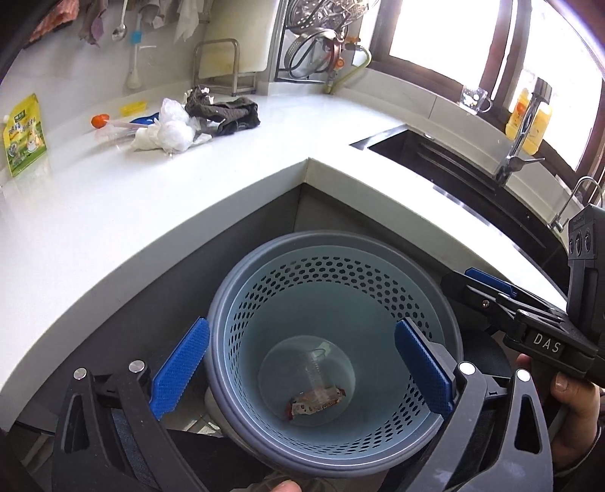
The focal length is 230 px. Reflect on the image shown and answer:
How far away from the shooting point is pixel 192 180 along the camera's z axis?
0.198 meters

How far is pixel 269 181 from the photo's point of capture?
0.227 m

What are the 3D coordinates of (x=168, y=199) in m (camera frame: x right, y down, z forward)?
(-0.117, -0.047, 0.175)

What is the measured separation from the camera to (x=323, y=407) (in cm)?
33.3

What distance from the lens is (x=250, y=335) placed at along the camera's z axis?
0.959ft

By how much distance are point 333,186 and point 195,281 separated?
190mm

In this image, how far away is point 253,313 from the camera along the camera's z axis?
0.286 metres

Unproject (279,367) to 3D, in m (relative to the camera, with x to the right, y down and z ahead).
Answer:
(-0.039, 0.192, 0.355)

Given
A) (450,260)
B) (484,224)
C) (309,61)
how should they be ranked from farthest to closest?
(309,61)
(484,224)
(450,260)

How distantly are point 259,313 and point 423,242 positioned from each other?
0.225m

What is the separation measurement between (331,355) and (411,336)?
0.344m

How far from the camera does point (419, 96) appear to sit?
558mm

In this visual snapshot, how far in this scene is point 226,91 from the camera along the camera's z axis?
48.8 centimetres

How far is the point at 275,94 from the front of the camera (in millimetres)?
539

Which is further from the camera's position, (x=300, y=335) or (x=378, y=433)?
(x=300, y=335)

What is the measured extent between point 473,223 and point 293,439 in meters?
0.338

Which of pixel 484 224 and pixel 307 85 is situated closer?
pixel 484 224
